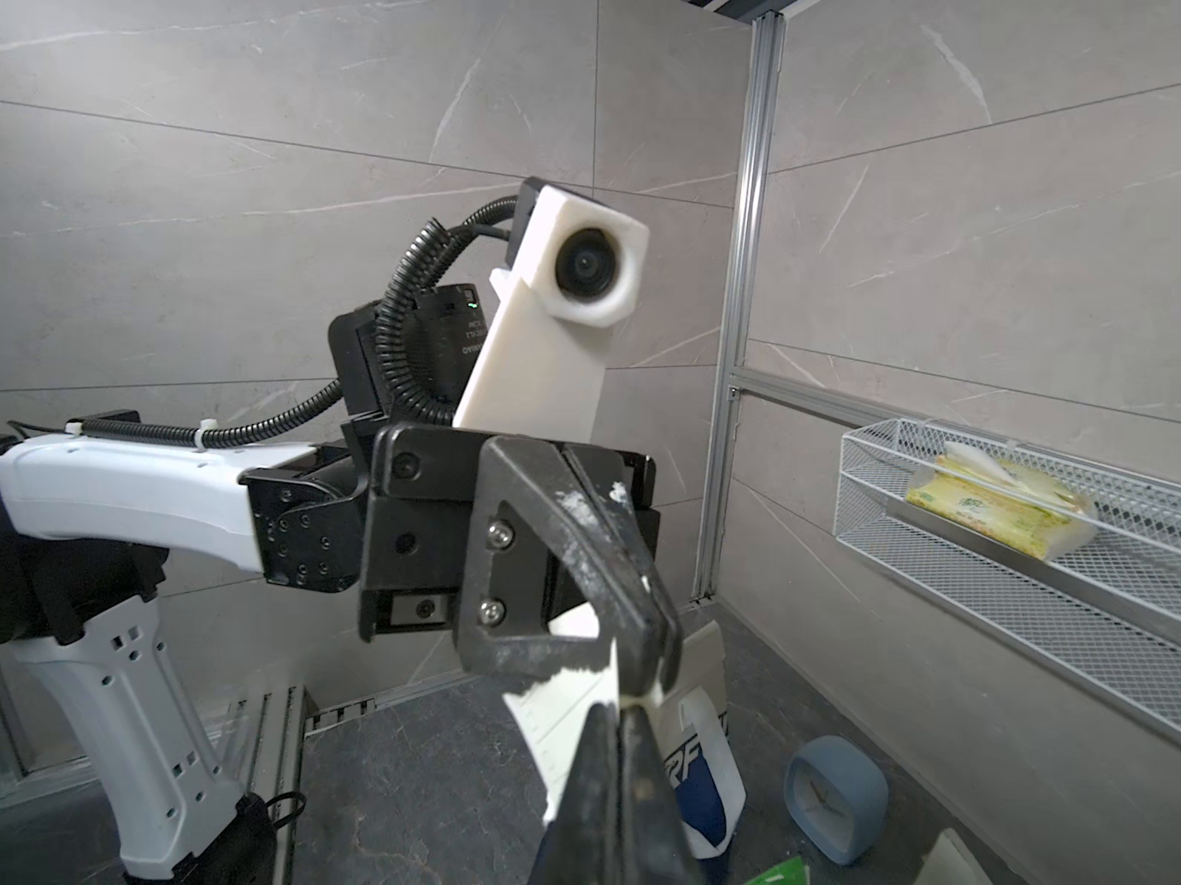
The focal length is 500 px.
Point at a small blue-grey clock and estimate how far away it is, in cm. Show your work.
Location: (836, 797)
Opposite edges: (802, 831), (873, 761)
Size in the image = sqrt((873 - 802)^2 + (831 - 761)^2) = 100 px
Real size ≈ 11.0 cm
Distance = focal length * real size / size in the image = 500 * 11.0 / 100 = 55.0 cm
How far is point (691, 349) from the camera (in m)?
0.891
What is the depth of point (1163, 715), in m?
0.371
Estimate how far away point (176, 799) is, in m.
0.364
